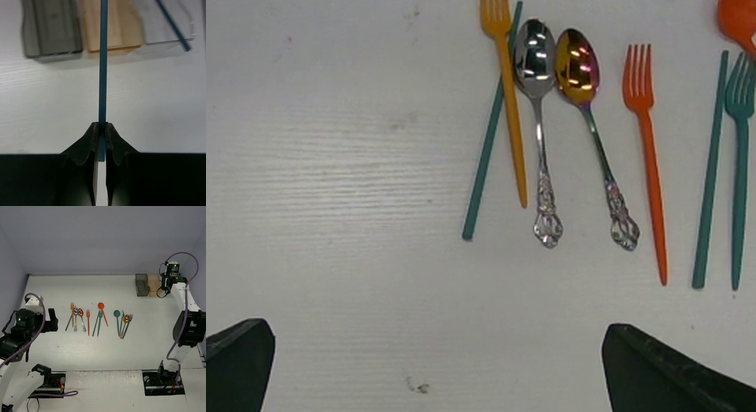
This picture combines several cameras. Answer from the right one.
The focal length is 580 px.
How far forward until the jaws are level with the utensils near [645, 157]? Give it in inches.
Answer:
9.7 inches
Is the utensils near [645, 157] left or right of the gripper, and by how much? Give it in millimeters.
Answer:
141 millimeters to the right
